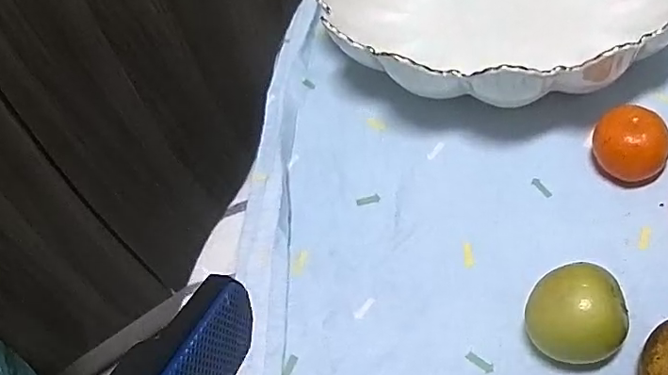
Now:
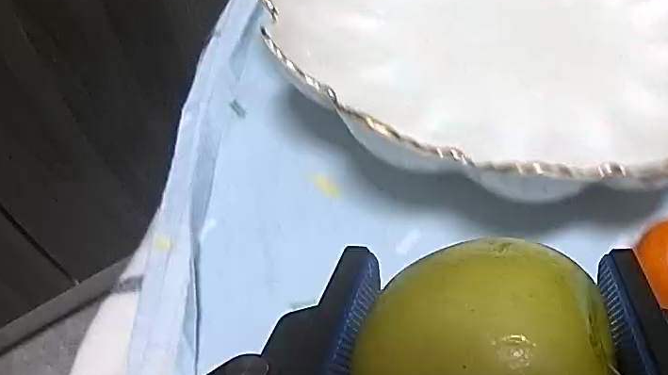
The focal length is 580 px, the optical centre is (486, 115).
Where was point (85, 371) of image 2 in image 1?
[205, 271]
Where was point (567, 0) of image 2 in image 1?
out of view
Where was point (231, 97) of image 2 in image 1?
[303, 78]
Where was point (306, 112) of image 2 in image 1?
[358, 79]
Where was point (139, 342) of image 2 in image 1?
[246, 241]
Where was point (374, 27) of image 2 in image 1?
[403, 19]
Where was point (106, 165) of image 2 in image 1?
[197, 179]
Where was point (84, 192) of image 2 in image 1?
[179, 205]
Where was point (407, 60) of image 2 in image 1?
[428, 38]
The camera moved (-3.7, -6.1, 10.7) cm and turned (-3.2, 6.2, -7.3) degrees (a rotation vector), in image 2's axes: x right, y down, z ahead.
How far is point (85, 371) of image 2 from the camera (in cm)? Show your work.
Same point in image 1: (205, 271)
Lens distortion: too large to triangulate
Depth by eye ≈ 19.3 cm
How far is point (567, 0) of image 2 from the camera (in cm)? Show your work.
Same point in image 1: out of view, so can't triangulate
Depth by eye ≈ 36.9 cm
